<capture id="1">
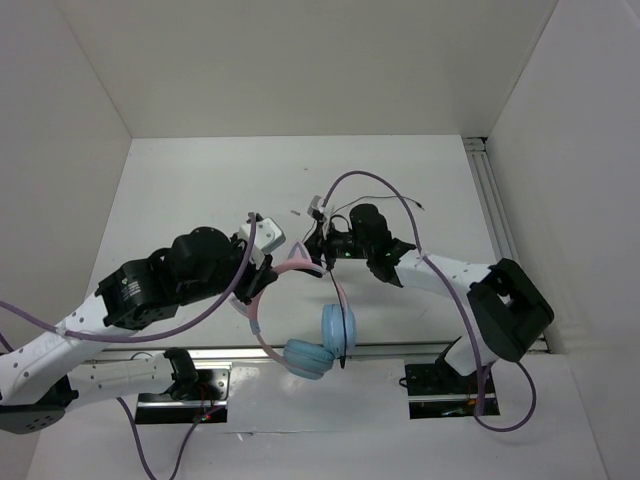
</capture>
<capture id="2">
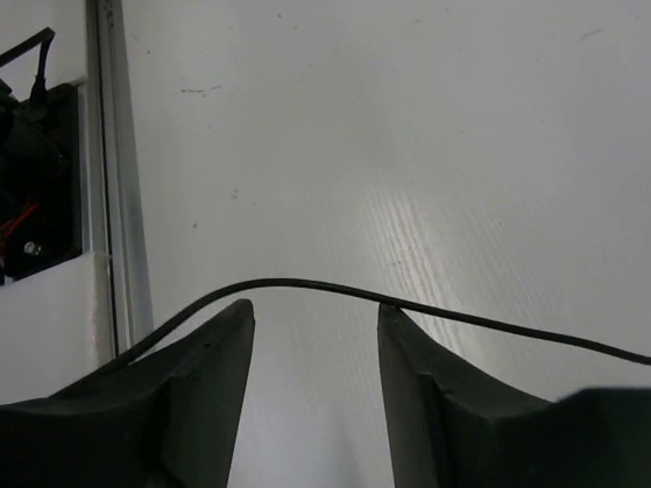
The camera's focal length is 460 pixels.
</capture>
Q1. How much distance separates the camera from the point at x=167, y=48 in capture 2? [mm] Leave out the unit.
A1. 458

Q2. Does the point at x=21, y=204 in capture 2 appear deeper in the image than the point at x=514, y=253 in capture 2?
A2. Yes

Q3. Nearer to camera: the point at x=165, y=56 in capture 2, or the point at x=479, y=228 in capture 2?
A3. point at x=479, y=228 in capture 2

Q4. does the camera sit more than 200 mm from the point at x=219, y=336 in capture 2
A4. No

